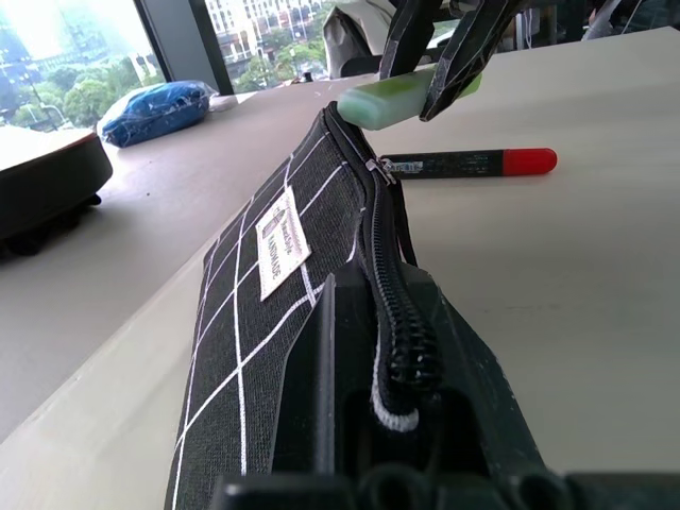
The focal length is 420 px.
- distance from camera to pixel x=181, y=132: 62 centimetres.
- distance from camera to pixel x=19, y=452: 18 centimetres.
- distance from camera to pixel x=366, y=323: 7 centimetres.
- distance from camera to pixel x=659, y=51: 45 centimetres.
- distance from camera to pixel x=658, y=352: 15 centimetres.
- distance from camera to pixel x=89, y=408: 19 centimetres.
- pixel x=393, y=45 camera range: 21 centimetres.
